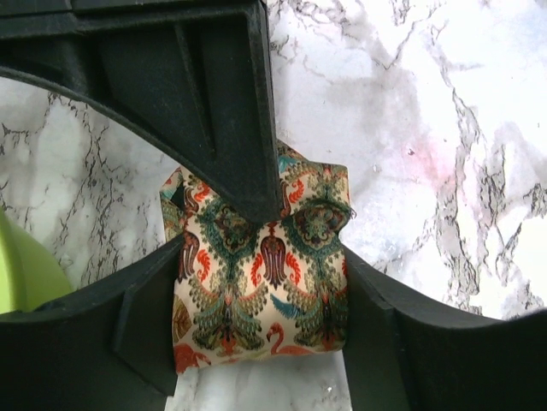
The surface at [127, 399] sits 8.5 cm from the camera.
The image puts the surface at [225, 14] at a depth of 8.8 cm.
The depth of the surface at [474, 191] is 17.6 cm.
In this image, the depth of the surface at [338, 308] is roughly 11.7 cm.
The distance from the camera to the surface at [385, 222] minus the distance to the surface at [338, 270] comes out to 4.9 cm.
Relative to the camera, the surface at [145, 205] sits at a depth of 16.7 cm.
